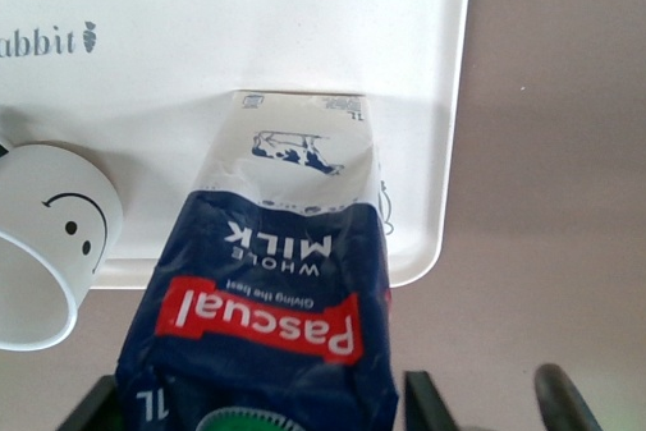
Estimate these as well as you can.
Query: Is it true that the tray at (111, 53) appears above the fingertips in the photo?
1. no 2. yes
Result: 2
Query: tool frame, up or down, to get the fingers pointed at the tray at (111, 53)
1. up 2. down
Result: 1
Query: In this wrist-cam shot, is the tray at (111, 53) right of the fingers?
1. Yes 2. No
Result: 2
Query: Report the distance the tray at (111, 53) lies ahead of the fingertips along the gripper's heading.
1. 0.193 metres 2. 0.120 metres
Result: 2
